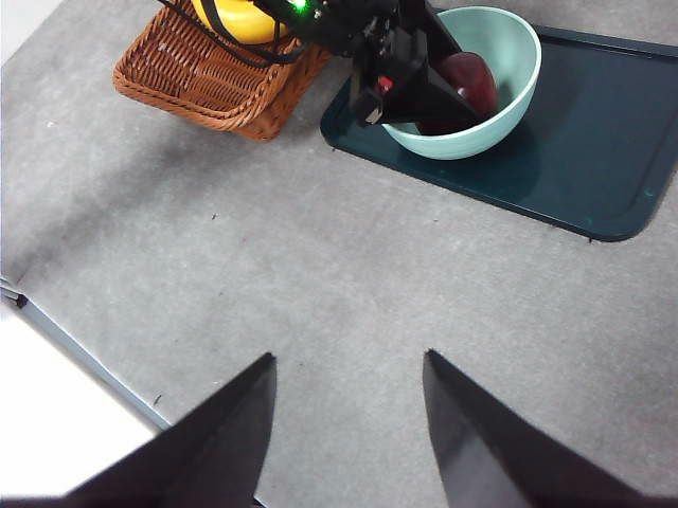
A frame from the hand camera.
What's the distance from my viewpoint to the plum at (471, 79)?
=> It's about 32.1 centimetres away.
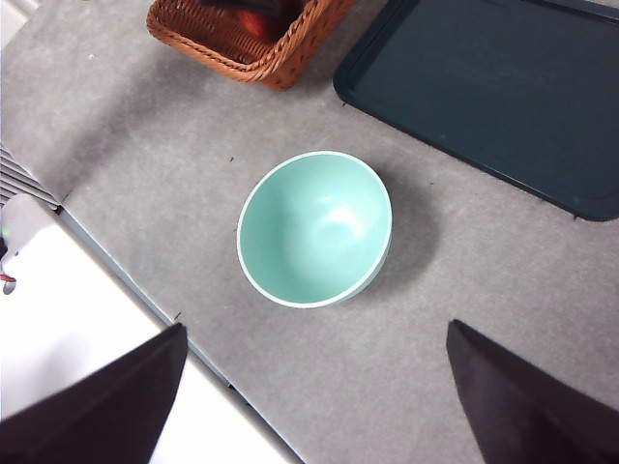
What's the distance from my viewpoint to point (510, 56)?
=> It's about 36.3 centimetres away.
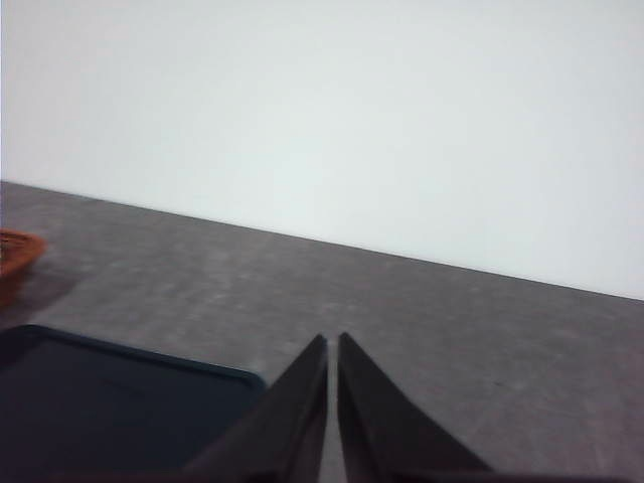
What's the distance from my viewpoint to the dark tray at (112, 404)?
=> It's about 38.6 centimetres away.
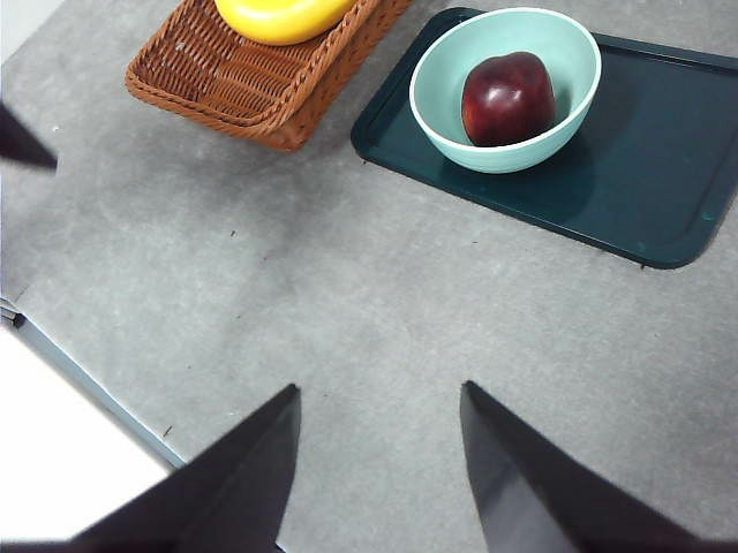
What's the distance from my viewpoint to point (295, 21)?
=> It's about 45.4 centimetres away.
